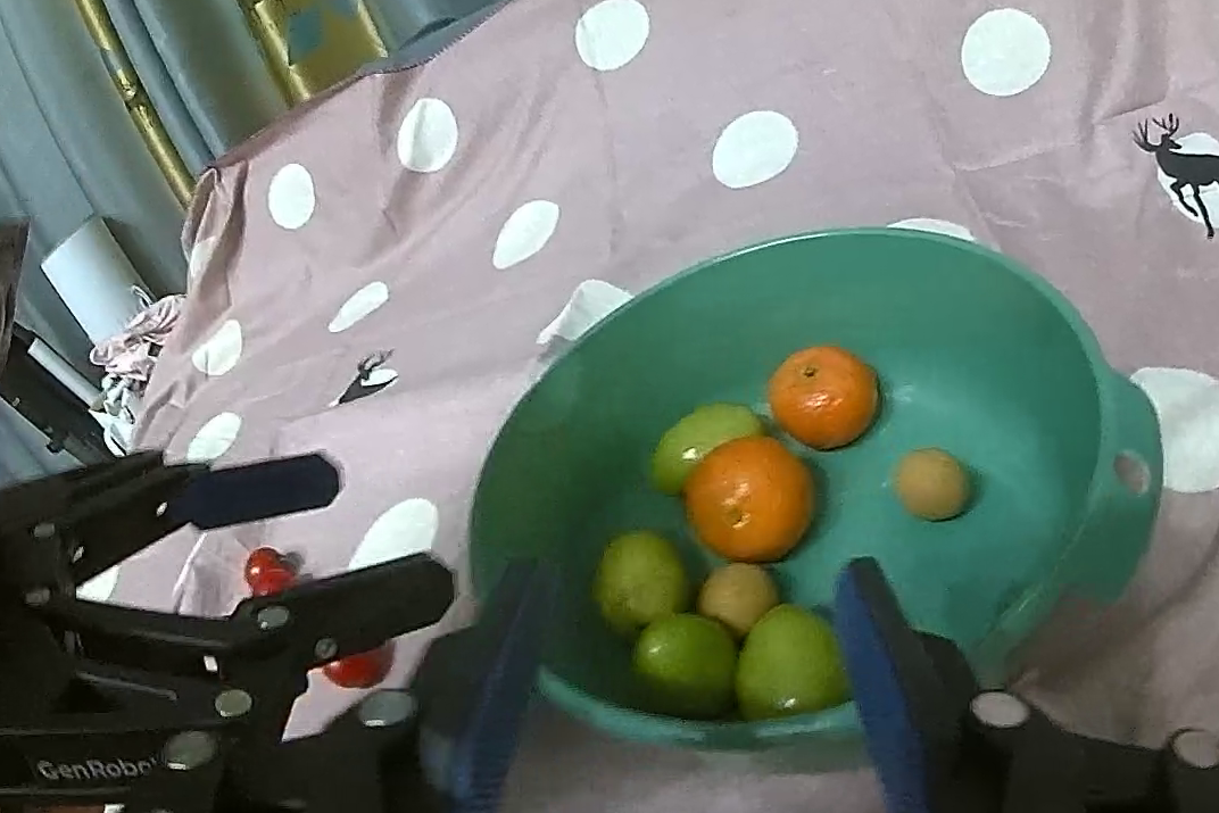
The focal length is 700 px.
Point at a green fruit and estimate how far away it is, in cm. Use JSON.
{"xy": [704, 428], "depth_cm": 28.1}
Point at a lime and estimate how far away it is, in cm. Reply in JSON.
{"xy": [685, 653], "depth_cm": 20.1}
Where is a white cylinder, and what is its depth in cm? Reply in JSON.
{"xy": [116, 299], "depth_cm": 96.4}
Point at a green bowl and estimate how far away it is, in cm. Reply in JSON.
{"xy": [988, 366], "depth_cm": 24.5}
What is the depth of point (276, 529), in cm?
38.5
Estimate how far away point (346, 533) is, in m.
0.37
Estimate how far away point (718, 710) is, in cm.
20.1
